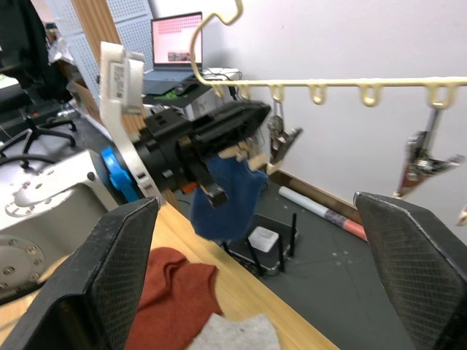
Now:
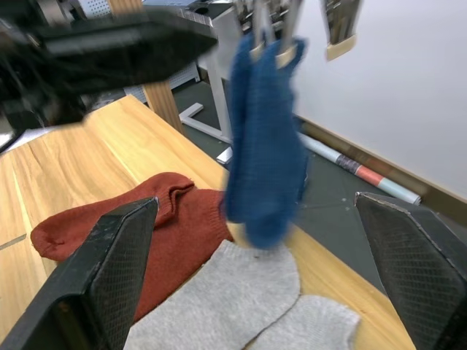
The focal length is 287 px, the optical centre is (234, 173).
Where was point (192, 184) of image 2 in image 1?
[184, 259]
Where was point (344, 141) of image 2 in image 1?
[329, 197]
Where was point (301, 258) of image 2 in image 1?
[283, 329]
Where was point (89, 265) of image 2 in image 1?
on the gripper
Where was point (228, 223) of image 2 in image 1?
[216, 296]
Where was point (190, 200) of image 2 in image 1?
[183, 274]
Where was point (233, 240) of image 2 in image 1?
[222, 314]
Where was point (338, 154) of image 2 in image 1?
[326, 209]
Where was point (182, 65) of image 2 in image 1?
moved
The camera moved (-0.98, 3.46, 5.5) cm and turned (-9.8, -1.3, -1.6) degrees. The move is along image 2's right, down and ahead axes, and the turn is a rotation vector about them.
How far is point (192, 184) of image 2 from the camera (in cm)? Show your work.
In image 1: (184, 259)
Lens distortion: small
Without the rotation = (184, 259) rotated by (9.8, 1.3, 1.6) degrees = (191, 206)
Disparity in y = 206 - 184 = 22 px
Pixels from centre = 206 - 173 = 33 px
Depth = (focal length * move down - pixels from centre * move ahead) / disparity = (287 * 3.46 - 33 * 5.5) / 22 = (993.02 - 181.5) / 22 = 811.52 / 22 = 36.9 cm
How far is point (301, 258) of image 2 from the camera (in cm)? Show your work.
In image 1: (283, 329)
Lens distortion: small
Without the rotation = (283, 329) rotated by (9.8, 1.3, 1.6) degrees = (282, 272)
Disparity in x = 282 - 301 = -19 px
Pixels from centre = 282 - 234 = 48 px
Depth = (focal length * move right - pixels from centre * move ahead) / disparity = (287 * (-0.98) - 48 * 5.5) / (-19) = (-281.26 - 264) / (-19) = -545.26 / (-19) = 28.7 cm
